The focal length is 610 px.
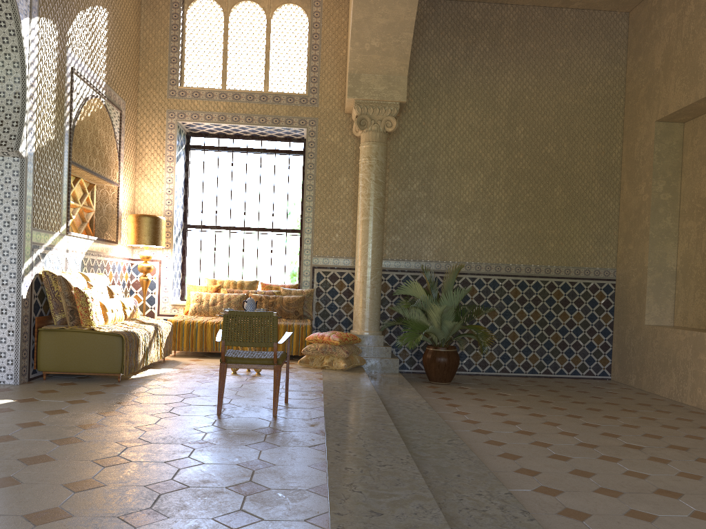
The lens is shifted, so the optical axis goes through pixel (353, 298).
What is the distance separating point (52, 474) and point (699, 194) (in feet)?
39.8

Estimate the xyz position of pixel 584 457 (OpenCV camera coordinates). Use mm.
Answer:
(2738, 1878, 7227)

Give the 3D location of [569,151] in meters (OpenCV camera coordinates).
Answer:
(4.90, -3.32, 13.80)

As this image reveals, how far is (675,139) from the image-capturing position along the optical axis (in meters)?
12.6

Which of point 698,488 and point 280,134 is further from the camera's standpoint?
point 280,134

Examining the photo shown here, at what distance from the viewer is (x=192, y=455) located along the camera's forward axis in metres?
5.35

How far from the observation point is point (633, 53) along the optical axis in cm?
1351

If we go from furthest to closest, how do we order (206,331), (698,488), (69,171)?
(206,331) → (69,171) → (698,488)

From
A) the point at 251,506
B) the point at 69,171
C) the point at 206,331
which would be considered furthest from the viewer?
the point at 206,331

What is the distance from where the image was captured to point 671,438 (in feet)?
27.5

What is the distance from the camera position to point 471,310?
492 inches

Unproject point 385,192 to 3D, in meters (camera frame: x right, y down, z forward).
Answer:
(0.67, -2.23, 12.84)

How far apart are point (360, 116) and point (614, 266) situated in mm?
6685

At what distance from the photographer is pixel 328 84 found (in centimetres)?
1345

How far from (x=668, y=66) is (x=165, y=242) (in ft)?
35.2

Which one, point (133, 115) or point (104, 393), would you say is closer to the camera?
point (104, 393)

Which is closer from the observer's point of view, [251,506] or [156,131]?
[251,506]

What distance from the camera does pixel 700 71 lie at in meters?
11.1

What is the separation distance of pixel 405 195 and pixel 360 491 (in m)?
9.82

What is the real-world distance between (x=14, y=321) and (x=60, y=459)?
4012mm

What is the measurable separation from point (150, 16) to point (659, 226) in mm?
11668

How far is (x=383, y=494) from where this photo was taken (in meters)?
4.57

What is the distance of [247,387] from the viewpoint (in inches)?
351
